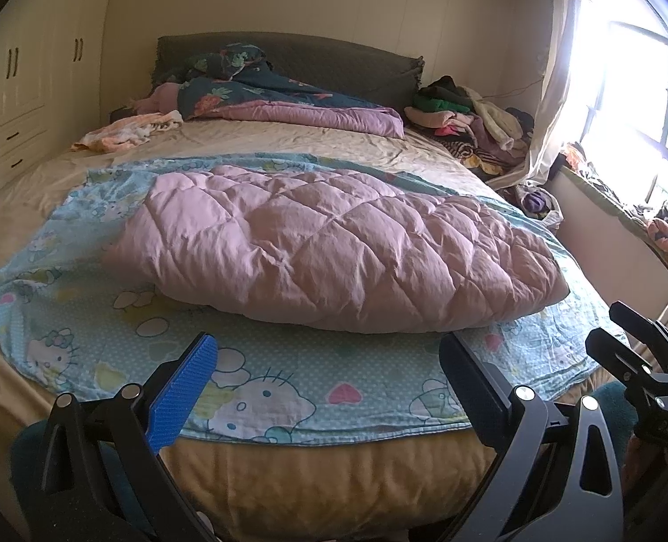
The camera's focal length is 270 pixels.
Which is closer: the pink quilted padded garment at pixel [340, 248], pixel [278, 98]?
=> the pink quilted padded garment at pixel [340, 248]
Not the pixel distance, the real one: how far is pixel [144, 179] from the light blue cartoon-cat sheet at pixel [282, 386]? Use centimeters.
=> 55.6 centimetres
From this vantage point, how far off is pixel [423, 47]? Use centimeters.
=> 172.8 centimetres
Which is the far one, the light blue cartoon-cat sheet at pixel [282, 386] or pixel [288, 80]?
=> pixel [288, 80]
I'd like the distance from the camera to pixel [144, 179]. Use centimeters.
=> 48.7 centimetres
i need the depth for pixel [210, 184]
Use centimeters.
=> 28.6 centimetres
